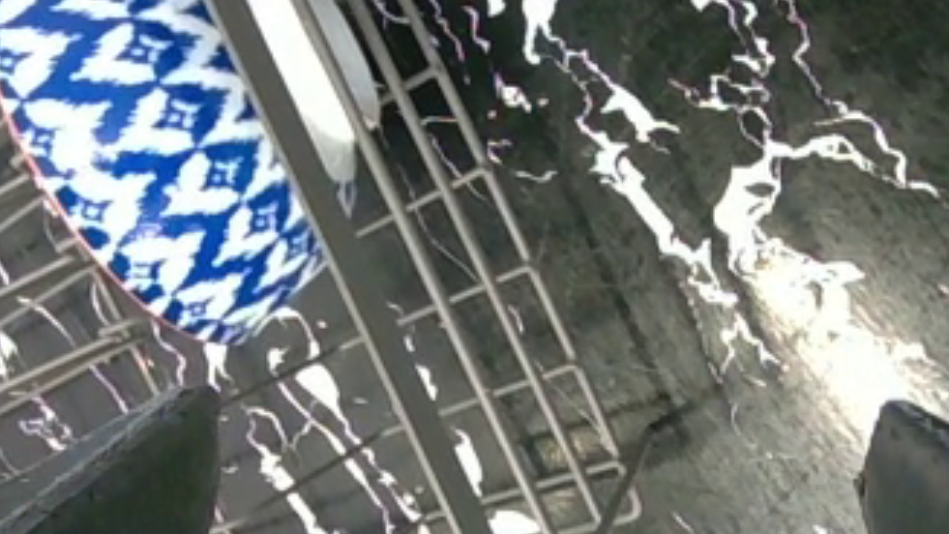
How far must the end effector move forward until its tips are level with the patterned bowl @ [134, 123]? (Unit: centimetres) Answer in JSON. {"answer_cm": 9.6}
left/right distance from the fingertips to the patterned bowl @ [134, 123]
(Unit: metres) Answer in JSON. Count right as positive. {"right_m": -0.083}
